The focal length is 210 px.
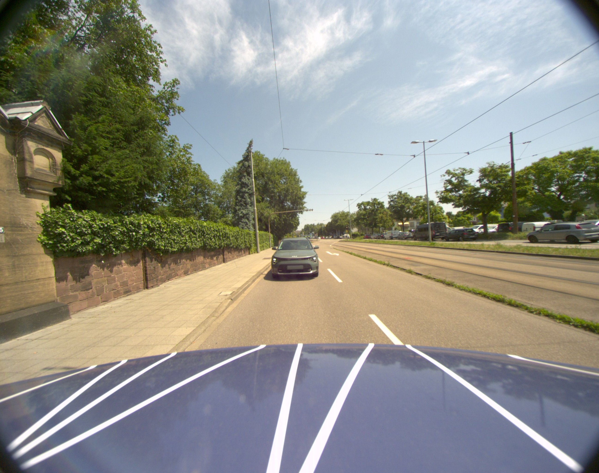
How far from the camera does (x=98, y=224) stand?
4.88 m

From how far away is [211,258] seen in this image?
11.6 m

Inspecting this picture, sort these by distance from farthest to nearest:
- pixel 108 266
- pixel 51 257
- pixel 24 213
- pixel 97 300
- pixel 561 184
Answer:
pixel 561 184 → pixel 108 266 → pixel 97 300 → pixel 51 257 → pixel 24 213

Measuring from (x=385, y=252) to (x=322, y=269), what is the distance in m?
8.44

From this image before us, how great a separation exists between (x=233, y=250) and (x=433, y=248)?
51.6ft

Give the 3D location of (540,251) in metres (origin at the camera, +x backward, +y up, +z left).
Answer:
(-10.17, -0.62, -11.58)

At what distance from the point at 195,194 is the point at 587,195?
57708 millimetres

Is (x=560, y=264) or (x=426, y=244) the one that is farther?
(x=426, y=244)

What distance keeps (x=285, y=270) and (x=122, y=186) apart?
511 centimetres

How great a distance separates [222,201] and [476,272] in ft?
104

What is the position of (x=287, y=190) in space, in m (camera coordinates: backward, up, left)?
(-36.60, 8.33, 2.28)

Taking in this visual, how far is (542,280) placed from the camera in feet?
19.7

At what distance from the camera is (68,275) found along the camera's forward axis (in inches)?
176

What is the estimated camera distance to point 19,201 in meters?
3.69

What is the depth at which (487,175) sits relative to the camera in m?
24.5

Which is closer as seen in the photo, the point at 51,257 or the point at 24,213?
the point at 24,213

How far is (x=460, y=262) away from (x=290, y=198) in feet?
102

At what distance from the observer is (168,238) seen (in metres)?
7.50

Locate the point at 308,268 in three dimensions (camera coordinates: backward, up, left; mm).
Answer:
(-8118, -1142, -312)

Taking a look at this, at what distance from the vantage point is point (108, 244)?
5.16m

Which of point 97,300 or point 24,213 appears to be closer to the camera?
point 24,213

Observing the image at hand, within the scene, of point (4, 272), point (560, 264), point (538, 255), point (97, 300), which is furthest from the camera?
point (538, 255)

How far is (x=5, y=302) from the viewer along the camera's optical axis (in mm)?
3428
